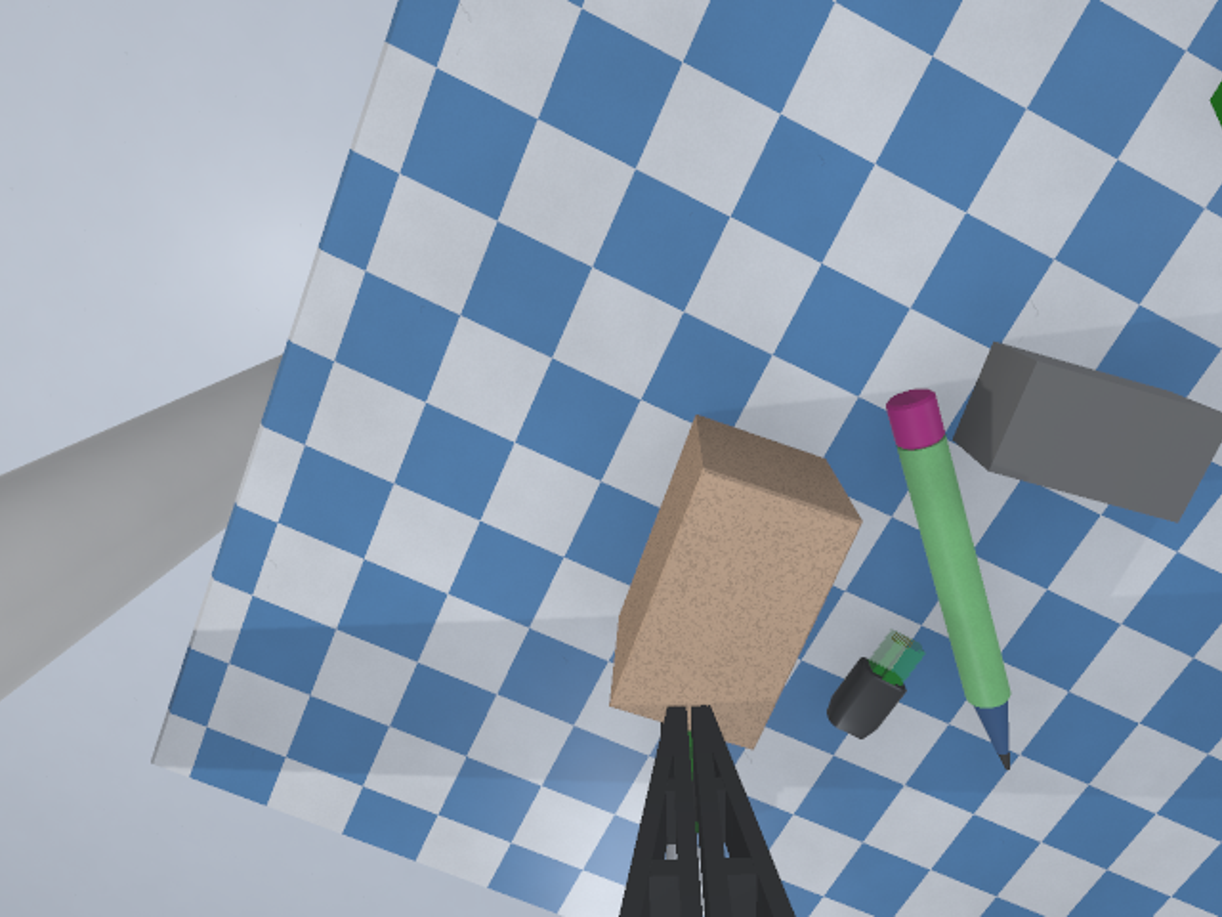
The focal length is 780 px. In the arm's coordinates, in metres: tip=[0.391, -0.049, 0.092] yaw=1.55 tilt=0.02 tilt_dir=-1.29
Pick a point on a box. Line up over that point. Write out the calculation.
Box: at (730, 579)
Going straight down, the gripper lands at: (683, 606)
Error right in the image ≈ 0.013 m
Error up in the image ≈ 0.008 m
Image right, in the arm's axes = (cos(yaw), sin(yaw)) = (cos(1.55), sin(1.55)) = (0.021, 1.000)
Image up, in the arm's axes = (-sin(yaw), cos(yaw)) = (-1.000, 0.021)
Move = error right × image right + error up × image up = 0.013 × (0.021, 1.000) + 0.008 × (-1.000, 0.021) = (-0.008, 0.013) m
New position = tip + move = (0.391, -0.049) + (-0.008, 0.013) = (0.383, -0.036) m
Distance to move = √((-0.008)² + 0.013²) = 0.015 m
Already lined up (within 0.02 m)? 0.015 < 0.02, so yes
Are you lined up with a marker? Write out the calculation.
Marker: at (951, 558)
Going straight down, the gripper lands at: (683, 606)
Error right in the image ≈ 0.086 m
Error up in the image ≈ -0.006 m (measured parallel to the ground, though from here the point appears above the landing spot)
Image right, in the arm's axes = (cos(yaw), sin(yaw)) = (cos(1.55), sin(1.55)) = (0.021, 1.000)
Image up, in the arm's axes = (-sin(yaw), cos(yaw)) = (-1.000, 0.021)
Move = error right × image right + error up × image up = 0.086 × (0.021, 1.000) + (-0.006) × (-1.000, 0.021) = (0.008, 0.086) m
New position = tip + move = (0.391, -0.049) + (0.008, 0.086) = (0.399, 0.037) m
Distance to move = √(0.008² + 0.086²) = 0.086 m
Lined up (within 0.02 m)? 0.086 ≥ 0.02, so no
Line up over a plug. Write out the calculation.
Plug: at (875, 686)
Going straight down, the gripper lands at: (683, 606)
Error right in the image ≈ 0.066 m
Error up in the image ≈ -0.056 m
Image right, in the arm's axes = (cos(yaw), sin(yaw)) = (cos(1.55), sin(1.55)) = (0.021, 1.000)
Image up, in the arm's axes = (-sin(yaw), cos(yaw)) = (-1.000, 0.021)
Move = error right × image right + error up × image up = 0.066 × (0.021, 1.000) + (-0.056) × (-1.000, 0.021) = (0.057, 0.065) m
New position = tip + move = (0.391, -0.049) + (0.057, 0.065) = (0.448, 0.016) m
Distance to move = √(0.057² + 0.065²) = 0.086 m
Already lined up (within 0.02 m)? 0.086 ≥ 0.02, so no
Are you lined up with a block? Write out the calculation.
Block: at (1089, 432)
Going straight down, the gripper lands at: (683, 606)
Error right in the image ≈ 0.114 m
Error up in the image ≈ 0.039 m
Image right, in the arm's axes = (cos(yaw), sin(yaw)) = (cos(1.55), sin(1.55)) = (0.021, 1.000)
Image up, in the arm's axes = (-sin(yaw), cos(yaw)) = (-1.000, 0.021)
Move = error right × image right + error up × image up = 0.114 × (0.021, 1.000) + 0.039 × (-1.000, 0.021) = (-0.037, 0.115) m
New position = tip + move = (0.391, -0.049) + (-0.037, 0.115) = (0.354, 0.066) m
Distance to move = √((-0.037)² + 0.115²) = 0.121 m
Lined up (within 0.02 m)? 0.121 ≥ 0.02, so no
